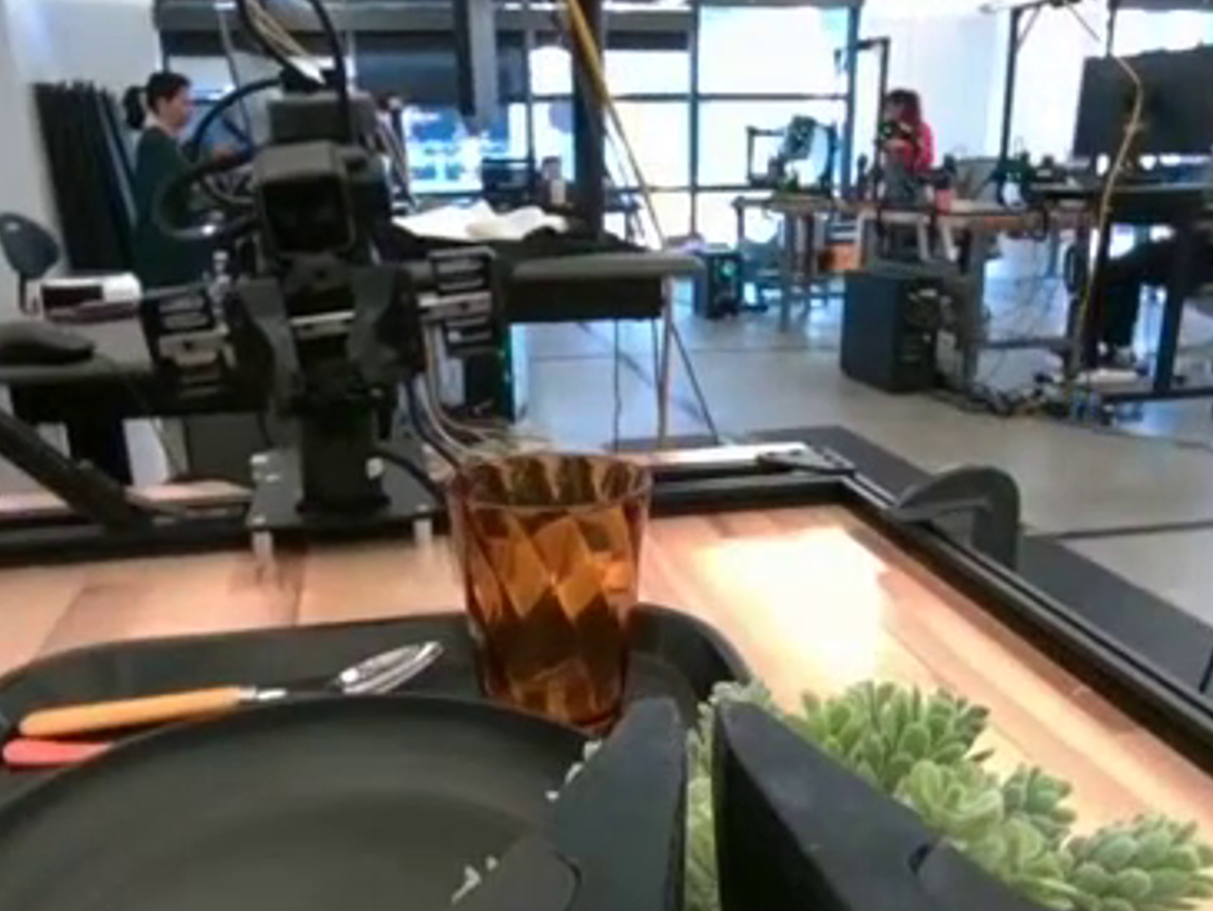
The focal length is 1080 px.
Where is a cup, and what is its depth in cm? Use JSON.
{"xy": [526, 583], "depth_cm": 45.9}
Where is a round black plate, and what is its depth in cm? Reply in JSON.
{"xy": [254, 849], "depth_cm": 39.4}
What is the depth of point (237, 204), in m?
0.577
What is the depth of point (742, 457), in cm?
88.5
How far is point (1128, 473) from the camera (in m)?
4.090
